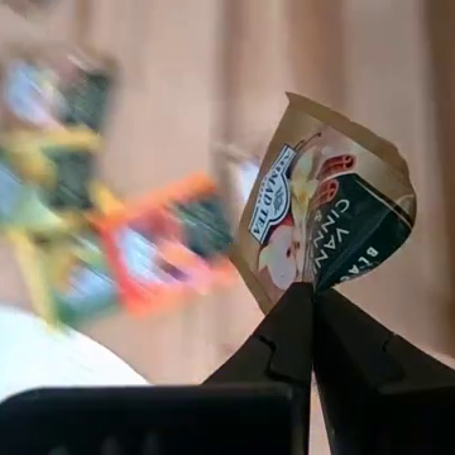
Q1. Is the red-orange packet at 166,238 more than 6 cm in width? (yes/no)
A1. yes

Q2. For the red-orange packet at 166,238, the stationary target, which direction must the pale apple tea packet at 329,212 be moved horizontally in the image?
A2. left

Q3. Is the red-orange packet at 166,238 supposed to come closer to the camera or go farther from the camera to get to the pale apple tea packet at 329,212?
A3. closer

